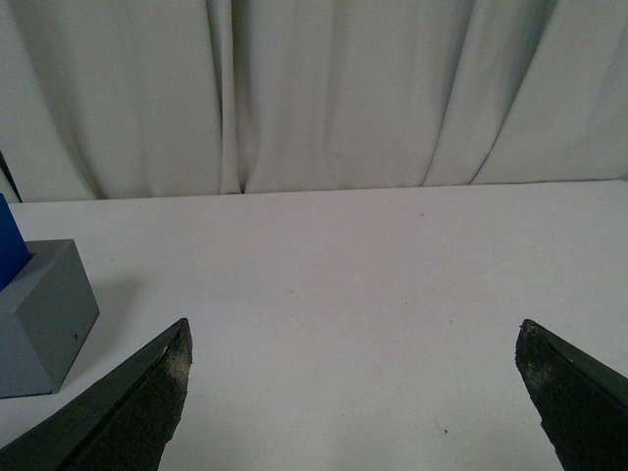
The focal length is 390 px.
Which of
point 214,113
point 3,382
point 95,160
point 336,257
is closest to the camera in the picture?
point 3,382

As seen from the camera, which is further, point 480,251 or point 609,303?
point 480,251

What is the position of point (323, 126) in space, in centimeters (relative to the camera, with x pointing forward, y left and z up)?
(53.2, -1.2, 15.5)

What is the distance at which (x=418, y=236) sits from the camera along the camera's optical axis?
0.492m

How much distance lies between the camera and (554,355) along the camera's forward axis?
84mm

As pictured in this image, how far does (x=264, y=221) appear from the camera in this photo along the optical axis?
0.527 metres

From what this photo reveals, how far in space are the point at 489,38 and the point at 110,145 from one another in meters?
0.516

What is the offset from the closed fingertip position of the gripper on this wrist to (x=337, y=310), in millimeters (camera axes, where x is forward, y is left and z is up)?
(273, -14, -45)

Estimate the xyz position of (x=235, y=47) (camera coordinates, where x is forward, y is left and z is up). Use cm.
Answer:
(46.9, 9.6, 23.3)

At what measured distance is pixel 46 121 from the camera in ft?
1.596

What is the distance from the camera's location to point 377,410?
0.279m

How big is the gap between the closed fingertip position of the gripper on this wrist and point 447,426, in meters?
0.217

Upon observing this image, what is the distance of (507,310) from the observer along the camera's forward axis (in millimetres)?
375

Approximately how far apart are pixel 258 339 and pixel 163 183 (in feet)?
1.097

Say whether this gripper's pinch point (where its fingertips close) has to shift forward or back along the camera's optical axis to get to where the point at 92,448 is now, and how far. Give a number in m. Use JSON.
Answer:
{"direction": "back", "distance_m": 0.038}

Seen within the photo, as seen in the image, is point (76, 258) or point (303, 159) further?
point (303, 159)

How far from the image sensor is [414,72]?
508 millimetres

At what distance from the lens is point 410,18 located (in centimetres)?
47.1

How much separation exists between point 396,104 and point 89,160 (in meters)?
0.434

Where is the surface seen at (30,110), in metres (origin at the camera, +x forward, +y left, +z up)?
(0.477, 0.350, 0.160)

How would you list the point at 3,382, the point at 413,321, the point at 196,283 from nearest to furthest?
1. the point at 3,382
2. the point at 413,321
3. the point at 196,283

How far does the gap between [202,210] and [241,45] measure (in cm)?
22.3

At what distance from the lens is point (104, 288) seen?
1.315ft

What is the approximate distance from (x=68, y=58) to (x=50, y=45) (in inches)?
0.80

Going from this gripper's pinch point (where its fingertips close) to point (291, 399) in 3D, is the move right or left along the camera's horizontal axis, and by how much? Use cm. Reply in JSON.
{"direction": "left", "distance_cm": 2.5}

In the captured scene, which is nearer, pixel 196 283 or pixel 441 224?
pixel 196 283

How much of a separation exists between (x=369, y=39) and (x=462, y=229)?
266 mm
